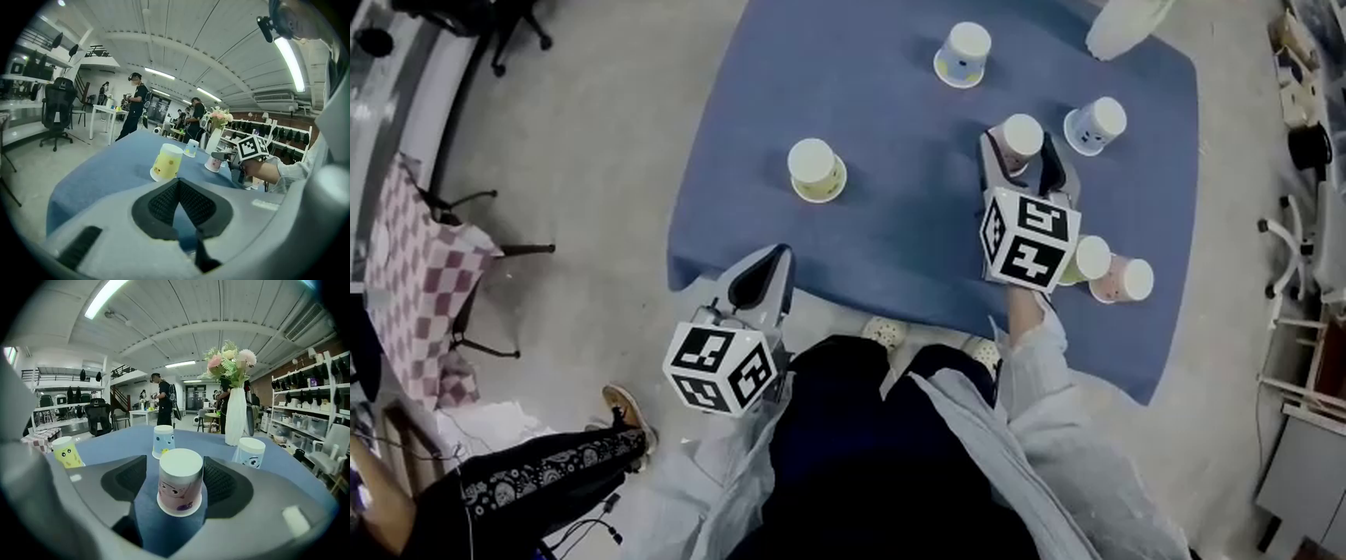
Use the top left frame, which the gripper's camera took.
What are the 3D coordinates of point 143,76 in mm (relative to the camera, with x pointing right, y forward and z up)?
(-1990, 3962, 3565)

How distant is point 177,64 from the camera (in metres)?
2.358

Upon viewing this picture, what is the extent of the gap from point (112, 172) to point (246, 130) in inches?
130.59

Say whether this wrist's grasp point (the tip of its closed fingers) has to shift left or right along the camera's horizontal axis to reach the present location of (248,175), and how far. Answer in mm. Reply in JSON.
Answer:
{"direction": "right", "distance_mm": 225}

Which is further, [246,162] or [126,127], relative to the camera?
[126,127]

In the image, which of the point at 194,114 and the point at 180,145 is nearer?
the point at 180,145

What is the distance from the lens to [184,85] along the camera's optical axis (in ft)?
12.495

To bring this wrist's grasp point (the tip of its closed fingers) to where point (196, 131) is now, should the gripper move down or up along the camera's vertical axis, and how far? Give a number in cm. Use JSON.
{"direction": "up", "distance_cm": 16.5}

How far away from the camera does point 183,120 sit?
3244 millimetres

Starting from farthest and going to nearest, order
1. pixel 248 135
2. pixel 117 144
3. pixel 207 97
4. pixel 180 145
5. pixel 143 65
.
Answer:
pixel 207 97, pixel 143 65, pixel 248 135, pixel 180 145, pixel 117 144

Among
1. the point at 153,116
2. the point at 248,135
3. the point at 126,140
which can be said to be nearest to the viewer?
the point at 126,140

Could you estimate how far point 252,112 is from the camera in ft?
8.897

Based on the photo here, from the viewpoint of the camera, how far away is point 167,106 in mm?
5143

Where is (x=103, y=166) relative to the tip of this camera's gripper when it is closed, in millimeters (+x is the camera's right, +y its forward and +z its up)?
(-177, 35, -12)

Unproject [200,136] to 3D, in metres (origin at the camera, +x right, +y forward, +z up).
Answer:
(0.432, 1.541, 0.029)

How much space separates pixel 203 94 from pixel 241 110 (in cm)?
214.4

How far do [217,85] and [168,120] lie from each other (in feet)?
8.997

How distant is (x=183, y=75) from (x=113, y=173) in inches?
158.26

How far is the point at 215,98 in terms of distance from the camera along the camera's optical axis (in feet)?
10.468

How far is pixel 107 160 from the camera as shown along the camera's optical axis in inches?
6.69

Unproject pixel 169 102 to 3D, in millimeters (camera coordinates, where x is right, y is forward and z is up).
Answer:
(-515, 5099, 2302)

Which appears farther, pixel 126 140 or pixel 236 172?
pixel 126 140

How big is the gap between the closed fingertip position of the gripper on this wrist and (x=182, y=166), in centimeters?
19.7

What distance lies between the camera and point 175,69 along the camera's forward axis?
274.2cm

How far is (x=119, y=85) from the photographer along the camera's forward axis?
3445 mm

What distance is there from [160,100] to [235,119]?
14.692 feet

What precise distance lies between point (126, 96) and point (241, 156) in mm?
2057
